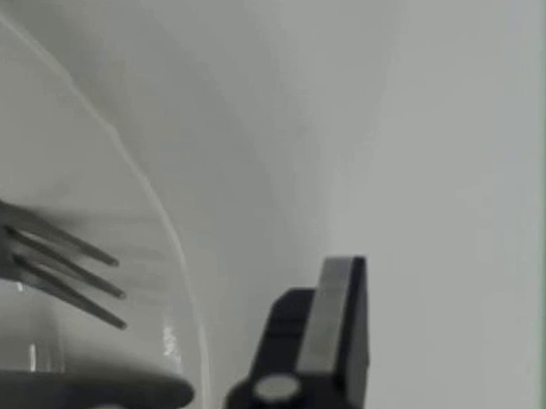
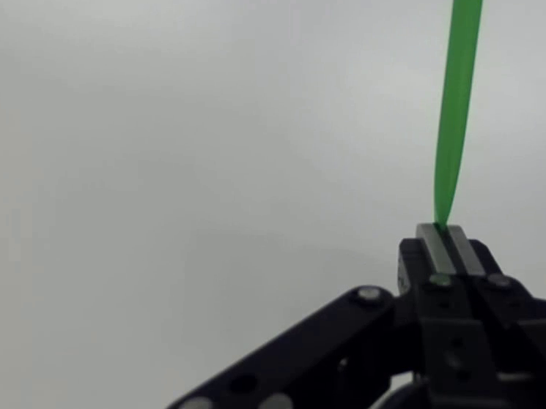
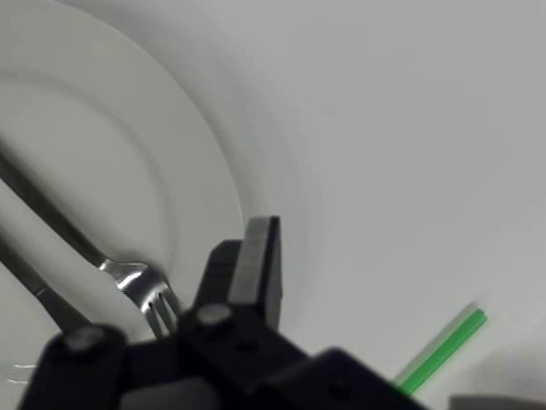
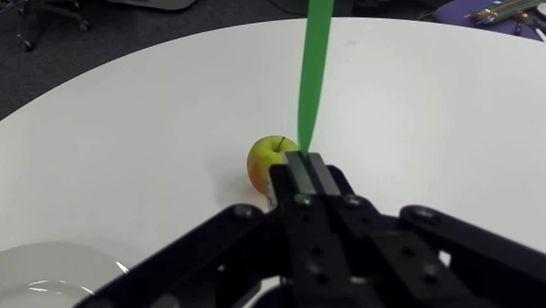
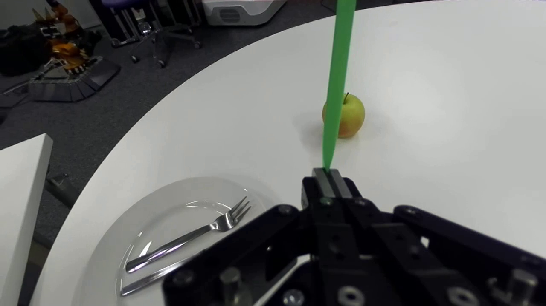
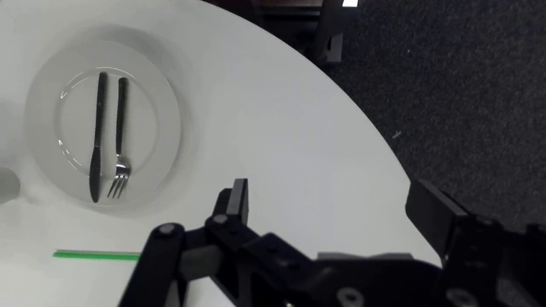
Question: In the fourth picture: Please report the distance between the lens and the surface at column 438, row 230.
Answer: 11.9 cm

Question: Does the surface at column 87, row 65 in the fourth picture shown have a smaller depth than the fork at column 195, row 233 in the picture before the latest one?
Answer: no

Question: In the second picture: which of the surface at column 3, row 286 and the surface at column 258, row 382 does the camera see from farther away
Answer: the surface at column 3, row 286

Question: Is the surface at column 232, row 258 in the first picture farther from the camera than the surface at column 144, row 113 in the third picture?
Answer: no

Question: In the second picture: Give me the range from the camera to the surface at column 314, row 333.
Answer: 10.5 cm

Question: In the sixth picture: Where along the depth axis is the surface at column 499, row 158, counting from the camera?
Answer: 110.7 cm

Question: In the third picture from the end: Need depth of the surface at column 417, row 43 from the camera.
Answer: 81.0 cm

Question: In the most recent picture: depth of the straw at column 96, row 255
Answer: 50.3 cm

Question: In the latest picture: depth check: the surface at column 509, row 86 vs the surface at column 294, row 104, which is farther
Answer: the surface at column 509, row 86

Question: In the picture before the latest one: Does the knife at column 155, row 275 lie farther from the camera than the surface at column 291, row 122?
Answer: no

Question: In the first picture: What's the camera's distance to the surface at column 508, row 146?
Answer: 23.9 cm

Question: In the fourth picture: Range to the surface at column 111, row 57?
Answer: 217.2 cm

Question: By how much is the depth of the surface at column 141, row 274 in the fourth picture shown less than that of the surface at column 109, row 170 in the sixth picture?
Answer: 38.1 cm

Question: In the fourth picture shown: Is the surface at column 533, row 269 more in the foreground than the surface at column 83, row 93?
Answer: yes

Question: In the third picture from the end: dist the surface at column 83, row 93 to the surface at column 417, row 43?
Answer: 61.0 cm

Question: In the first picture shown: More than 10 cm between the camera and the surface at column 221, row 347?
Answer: yes

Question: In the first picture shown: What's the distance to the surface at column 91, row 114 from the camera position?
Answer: 22.1 cm

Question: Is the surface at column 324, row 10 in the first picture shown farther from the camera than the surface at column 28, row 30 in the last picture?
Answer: no

